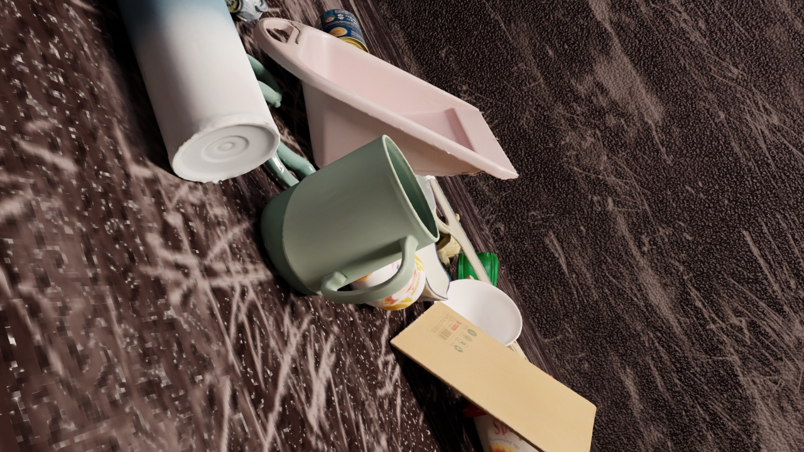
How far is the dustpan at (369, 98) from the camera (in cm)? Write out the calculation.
Opposite edges: (257, 41), (517, 173)
Physical size ≈ 31.7 cm
Size in pixels = √((517 - 257)² + (173 - 41)²) = 292 px
Focal length ≈ 580 px
Depth = focal length · physical size / size in pixels = 580 · 31.7 / 292 = 63.0 cm
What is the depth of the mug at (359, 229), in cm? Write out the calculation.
Opposite edges: (278, 272), (424, 193)
Physical size ≈ 11.6 cm
Size in pixels = √((424 - 278)² + (272 - 193)²) = 166 px
Depth = focal length · physical size / size in pixels = 580 · 11.6 / 166 = 40.5 cm
